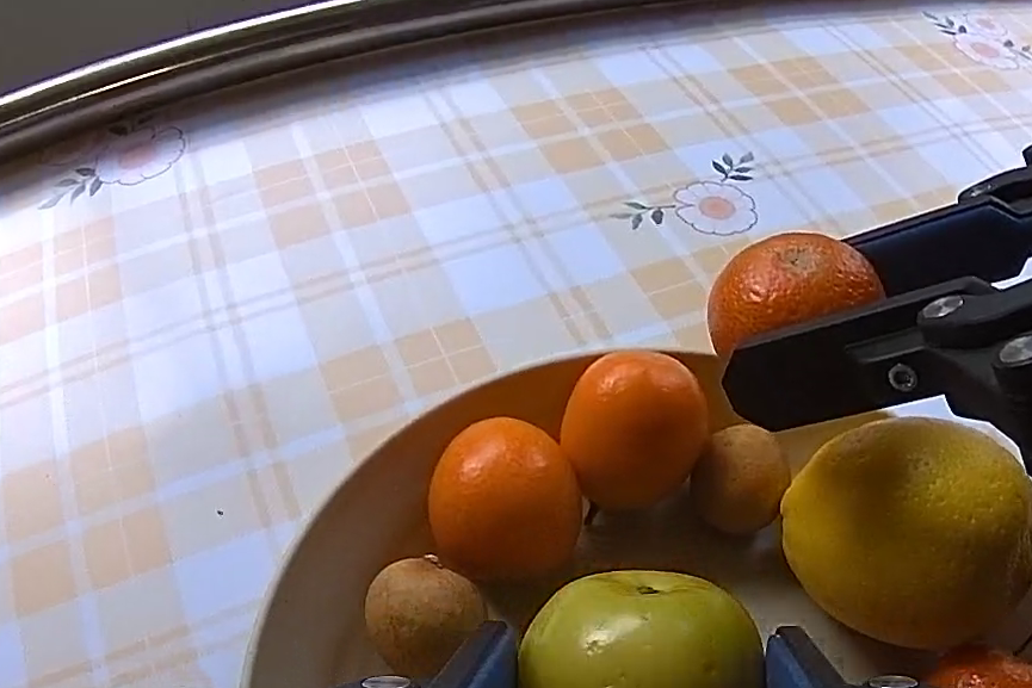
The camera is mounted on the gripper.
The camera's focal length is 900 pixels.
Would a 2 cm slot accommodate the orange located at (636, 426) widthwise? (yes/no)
no
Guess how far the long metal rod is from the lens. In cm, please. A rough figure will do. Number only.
28
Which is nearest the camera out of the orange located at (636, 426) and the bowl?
bowl
